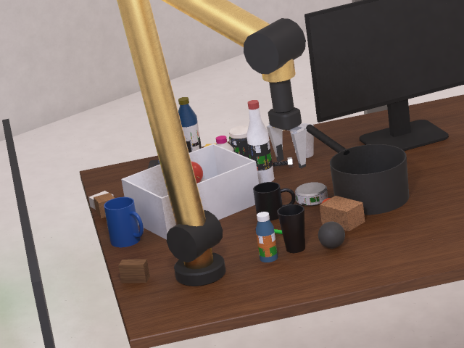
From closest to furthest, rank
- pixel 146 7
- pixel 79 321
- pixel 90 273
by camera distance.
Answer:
pixel 146 7 < pixel 79 321 < pixel 90 273

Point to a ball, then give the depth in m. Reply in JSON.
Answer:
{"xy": [331, 235], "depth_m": 3.734}

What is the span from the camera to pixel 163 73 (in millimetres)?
3543

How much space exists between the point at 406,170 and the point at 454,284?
1544 mm

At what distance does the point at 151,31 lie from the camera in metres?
3.509

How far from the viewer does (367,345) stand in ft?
16.687

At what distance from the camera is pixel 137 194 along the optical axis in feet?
13.145

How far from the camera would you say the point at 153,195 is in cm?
393.1

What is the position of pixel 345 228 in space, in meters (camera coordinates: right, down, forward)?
(0.287, 0.138, 3.855)

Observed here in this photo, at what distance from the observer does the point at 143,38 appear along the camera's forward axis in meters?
3.504

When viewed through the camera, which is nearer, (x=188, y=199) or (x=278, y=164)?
(x=188, y=199)

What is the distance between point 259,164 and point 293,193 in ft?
0.770

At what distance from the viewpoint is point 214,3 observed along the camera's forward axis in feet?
10.960

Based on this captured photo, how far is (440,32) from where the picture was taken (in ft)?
14.081

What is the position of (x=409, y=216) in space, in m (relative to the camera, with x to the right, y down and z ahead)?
(0.453, 0.108, 3.885)

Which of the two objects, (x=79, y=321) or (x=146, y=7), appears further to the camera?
(x=79, y=321)

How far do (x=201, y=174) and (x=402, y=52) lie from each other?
2.224ft

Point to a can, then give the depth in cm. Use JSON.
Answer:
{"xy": [311, 193], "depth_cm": 401.0}

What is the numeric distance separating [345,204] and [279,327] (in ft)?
4.880
